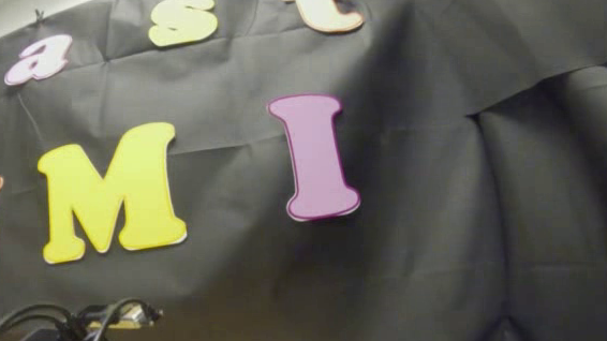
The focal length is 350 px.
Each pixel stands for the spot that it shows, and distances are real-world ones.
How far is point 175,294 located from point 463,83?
87.4cm

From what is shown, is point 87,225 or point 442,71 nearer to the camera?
point 87,225

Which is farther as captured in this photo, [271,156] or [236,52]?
[236,52]

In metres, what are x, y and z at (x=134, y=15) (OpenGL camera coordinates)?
(-0.502, 0.621, -0.921)

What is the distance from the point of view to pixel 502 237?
2.284 feet

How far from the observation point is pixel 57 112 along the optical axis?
76.1 cm

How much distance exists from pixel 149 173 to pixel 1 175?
461 mm

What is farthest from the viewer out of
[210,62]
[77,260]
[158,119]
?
[210,62]

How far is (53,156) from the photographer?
710 millimetres

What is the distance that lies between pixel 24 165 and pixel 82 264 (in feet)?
1.208

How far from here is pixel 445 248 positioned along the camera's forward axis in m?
0.705

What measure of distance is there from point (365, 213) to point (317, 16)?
0.652 m

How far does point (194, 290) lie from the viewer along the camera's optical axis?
0.631 metres

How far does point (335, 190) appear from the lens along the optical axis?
72.7 cm

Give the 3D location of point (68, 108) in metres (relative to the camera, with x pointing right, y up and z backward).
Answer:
(-0.614, 0.240, -0.769)

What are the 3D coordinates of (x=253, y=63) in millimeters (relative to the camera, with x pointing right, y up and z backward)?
(-119, 325, -861)

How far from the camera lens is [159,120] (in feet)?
2.539

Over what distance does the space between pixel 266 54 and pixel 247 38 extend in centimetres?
10.0

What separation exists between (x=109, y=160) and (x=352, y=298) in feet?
2.187

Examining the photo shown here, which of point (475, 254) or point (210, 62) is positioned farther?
point (210, 62)

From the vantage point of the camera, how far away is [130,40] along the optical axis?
88.5 cm

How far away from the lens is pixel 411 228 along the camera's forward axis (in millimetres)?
730

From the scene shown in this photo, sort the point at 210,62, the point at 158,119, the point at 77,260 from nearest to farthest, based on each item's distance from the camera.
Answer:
the point at 77,260 → the point at 158,119 → the point at 210,62
